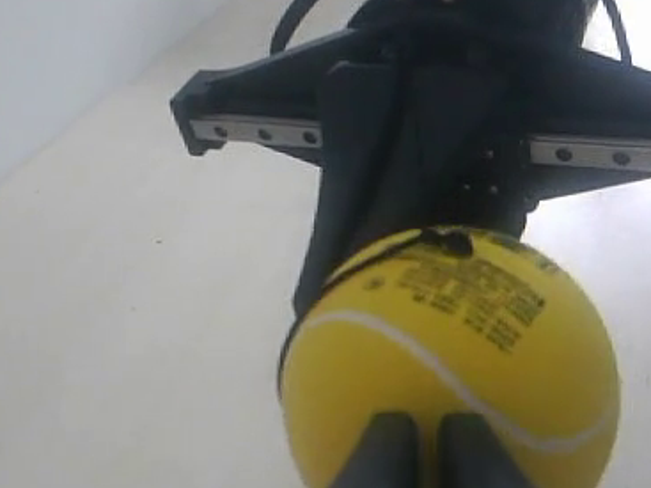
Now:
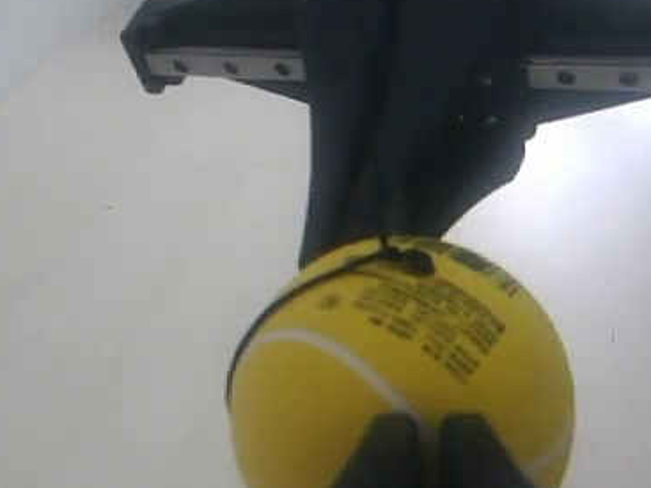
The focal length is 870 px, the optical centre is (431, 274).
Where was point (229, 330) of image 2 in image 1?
[275, 363]
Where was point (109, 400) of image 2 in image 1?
[160, 427]
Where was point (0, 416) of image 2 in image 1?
[57, 440]
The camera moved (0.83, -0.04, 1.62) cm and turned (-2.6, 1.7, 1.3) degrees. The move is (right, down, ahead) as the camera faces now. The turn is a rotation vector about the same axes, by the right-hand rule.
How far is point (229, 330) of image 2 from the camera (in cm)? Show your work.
Match in image 1: (275, 363)
Lens distortion: small
Corrected for the turn = (275, 363) rotated by (2.6, -1.7, -1.3) degrees = (250, 327)
Disparity in x = 250 - 229 = 21 px
Pixels from centre = 250 - 431 = -181 px
Depth = (focal length * move right - pixels from centre * move ahead) / disparity = (870 * 0.83 - (-181) * 1.62) / 21 = (722.1 - (-293.22)) / 21 = 1015.32 / 21 = 48.3 cm
